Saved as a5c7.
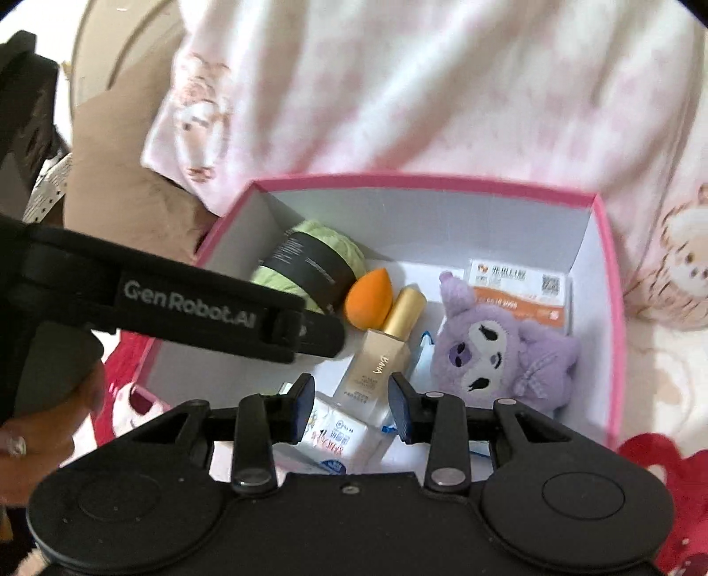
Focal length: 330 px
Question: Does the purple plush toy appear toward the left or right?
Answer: right

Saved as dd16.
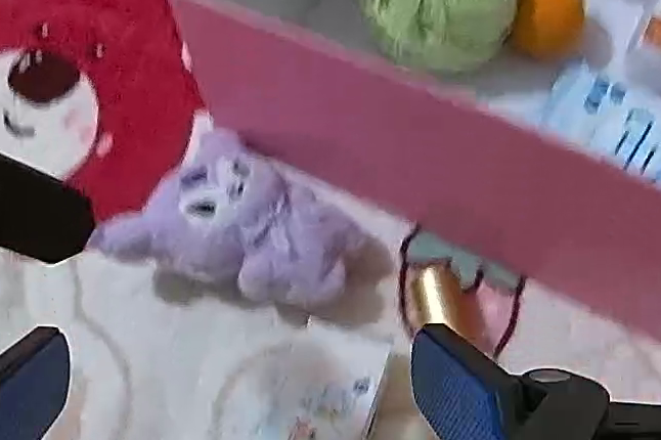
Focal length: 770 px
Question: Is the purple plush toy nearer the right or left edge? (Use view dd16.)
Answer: left

